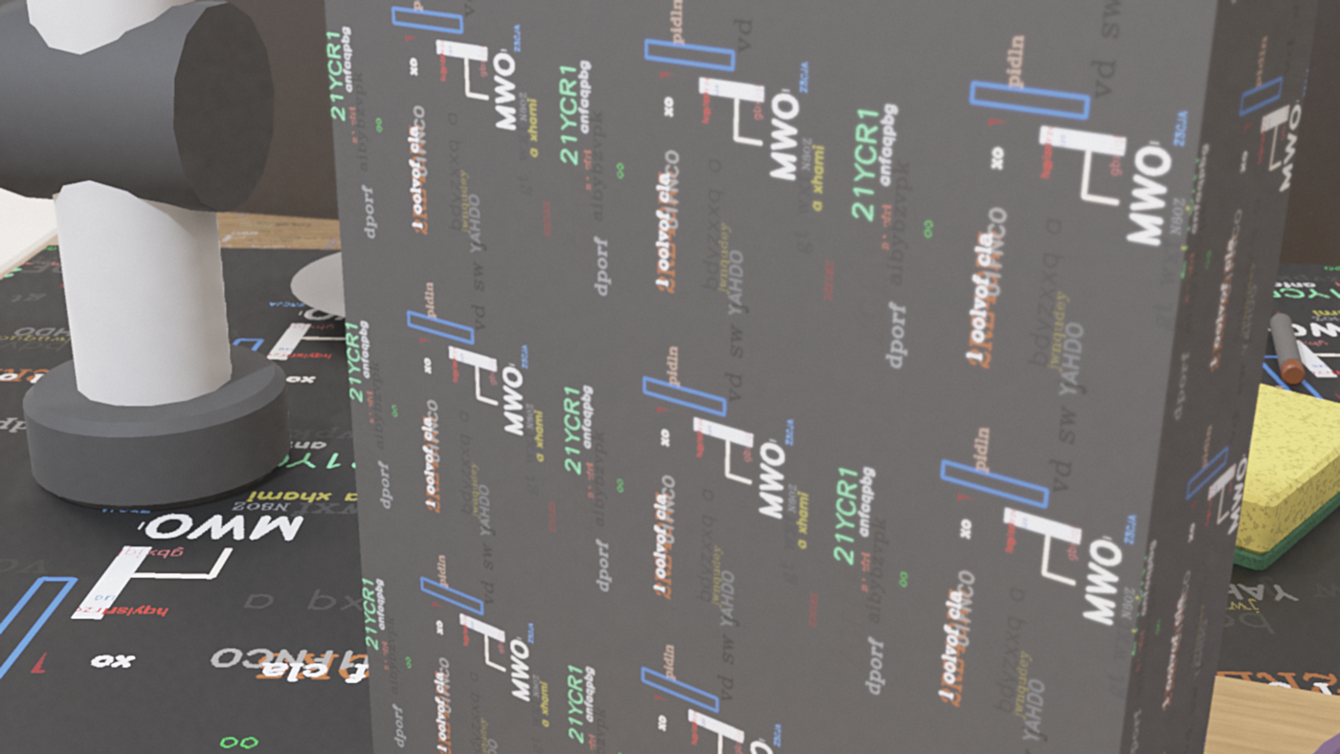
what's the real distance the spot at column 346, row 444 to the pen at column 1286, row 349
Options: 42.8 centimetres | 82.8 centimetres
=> 42.8 centimetres
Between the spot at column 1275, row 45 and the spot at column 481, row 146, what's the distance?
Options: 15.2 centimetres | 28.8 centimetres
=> 15.2 centimetres
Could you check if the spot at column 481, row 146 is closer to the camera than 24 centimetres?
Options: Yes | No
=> No
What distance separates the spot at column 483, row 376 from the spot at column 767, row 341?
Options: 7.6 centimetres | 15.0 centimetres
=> 7.6 centimetres
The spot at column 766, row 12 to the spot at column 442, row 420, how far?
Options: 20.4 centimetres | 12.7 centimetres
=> 12.7 centimetres
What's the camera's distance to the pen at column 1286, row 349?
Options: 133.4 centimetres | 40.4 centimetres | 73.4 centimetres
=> 73.4 centimetres
